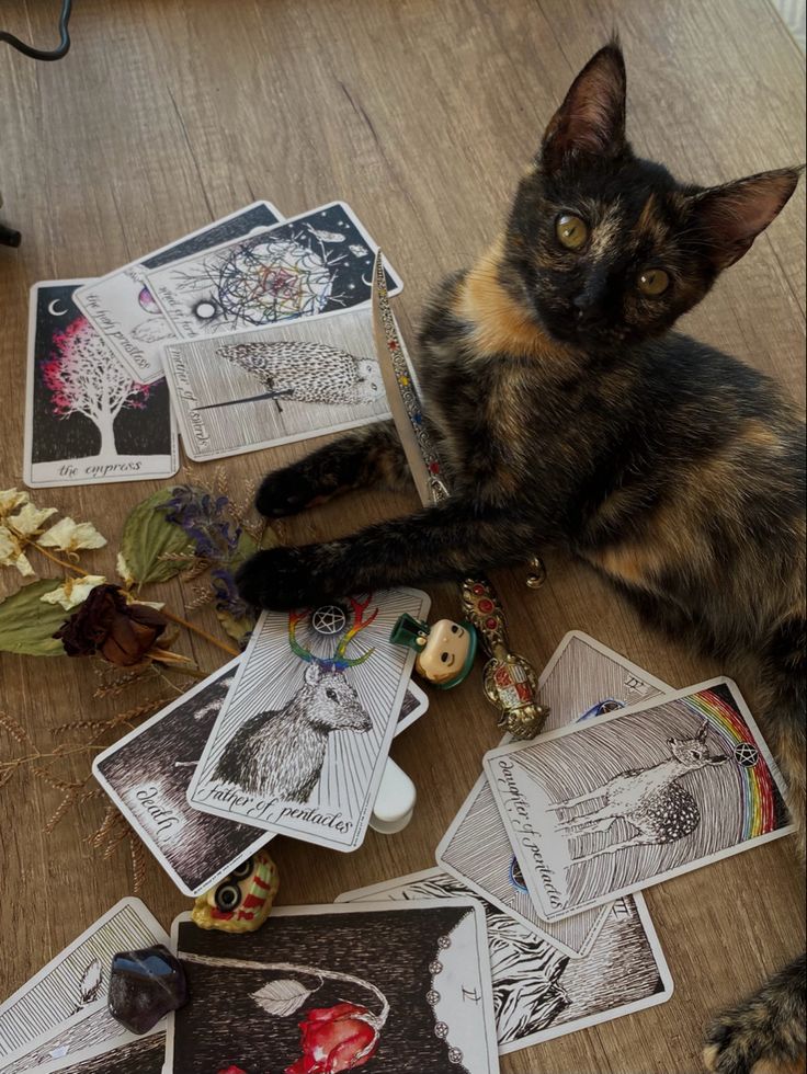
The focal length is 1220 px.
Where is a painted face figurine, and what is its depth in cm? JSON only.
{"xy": [239, 897], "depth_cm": 46.7}
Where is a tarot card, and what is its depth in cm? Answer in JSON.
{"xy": [547, 971], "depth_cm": 48.3}
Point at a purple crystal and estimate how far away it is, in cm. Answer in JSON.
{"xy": [145, 986], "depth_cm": 45.1}
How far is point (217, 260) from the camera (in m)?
0.596
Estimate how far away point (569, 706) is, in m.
0.525
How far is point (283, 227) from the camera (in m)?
0.609
